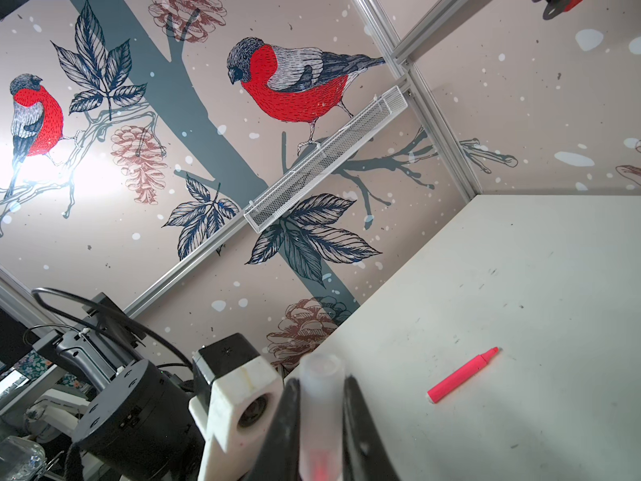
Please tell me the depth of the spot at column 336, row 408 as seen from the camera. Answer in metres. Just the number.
0.087
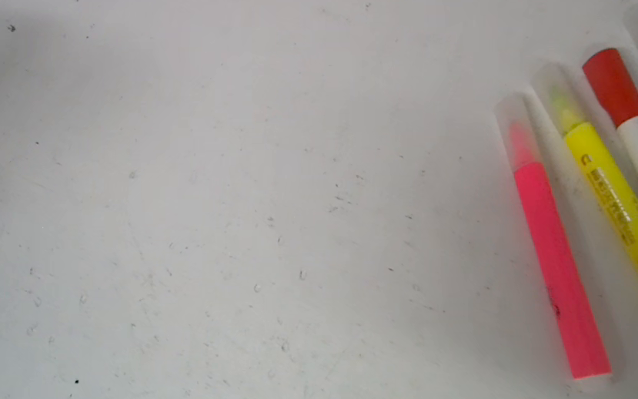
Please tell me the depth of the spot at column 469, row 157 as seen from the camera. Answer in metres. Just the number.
0.271
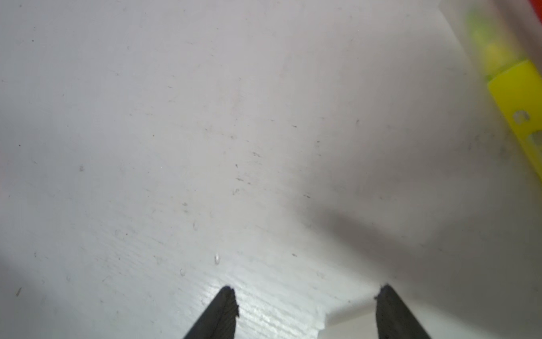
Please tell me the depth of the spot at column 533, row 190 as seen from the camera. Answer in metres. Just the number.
0.089
